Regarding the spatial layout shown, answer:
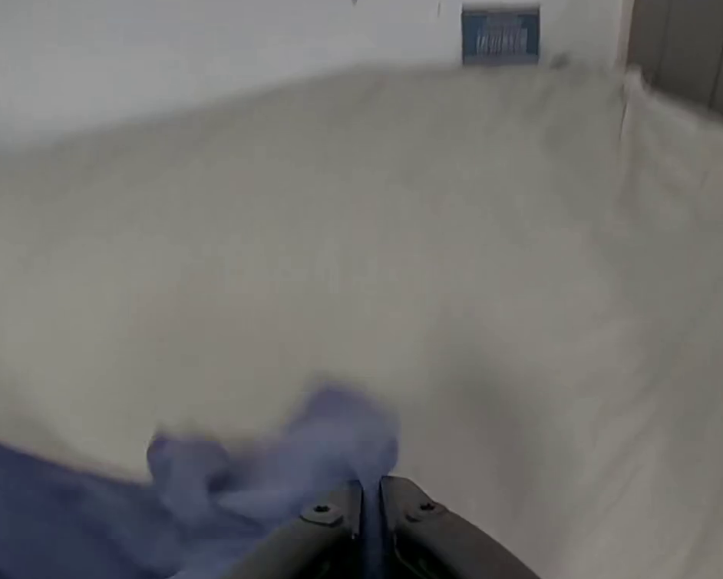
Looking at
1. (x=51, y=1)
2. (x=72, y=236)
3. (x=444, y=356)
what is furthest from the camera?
(x=51, y=1)

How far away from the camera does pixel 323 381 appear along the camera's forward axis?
0.347 meters

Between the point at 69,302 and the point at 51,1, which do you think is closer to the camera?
the point at 69,302

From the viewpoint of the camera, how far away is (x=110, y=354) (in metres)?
0.392

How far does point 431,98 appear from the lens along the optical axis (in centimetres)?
71.4

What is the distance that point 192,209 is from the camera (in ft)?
1.809

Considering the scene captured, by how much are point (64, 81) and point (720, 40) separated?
1.375m

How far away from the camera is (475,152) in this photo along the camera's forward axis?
0.556m

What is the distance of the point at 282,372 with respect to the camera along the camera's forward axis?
35.8 cm

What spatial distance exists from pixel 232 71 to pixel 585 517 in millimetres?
1024

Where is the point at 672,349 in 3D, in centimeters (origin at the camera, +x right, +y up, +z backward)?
(26.5, -5.1, -30.8)

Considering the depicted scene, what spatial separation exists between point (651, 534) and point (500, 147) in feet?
1.623

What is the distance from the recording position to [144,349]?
39.1 cm

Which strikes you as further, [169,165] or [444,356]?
[169,165]

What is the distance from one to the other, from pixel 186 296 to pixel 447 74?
0.669 meters

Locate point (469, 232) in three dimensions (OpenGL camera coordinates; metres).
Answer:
(0.112, 0.060, -0.444)

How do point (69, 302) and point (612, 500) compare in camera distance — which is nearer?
point (612, 500)

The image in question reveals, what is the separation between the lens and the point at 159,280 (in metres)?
0.458

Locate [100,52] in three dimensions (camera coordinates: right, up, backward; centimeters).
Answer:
(-62.8, 56.6, -82.7)

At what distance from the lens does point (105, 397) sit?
0.357 m

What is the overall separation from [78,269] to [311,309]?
34.4 cm

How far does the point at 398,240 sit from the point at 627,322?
0.239 metres

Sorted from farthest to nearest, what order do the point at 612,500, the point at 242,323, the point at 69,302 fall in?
the point at 69,302 → the point at 242,323 → the point at 612,500
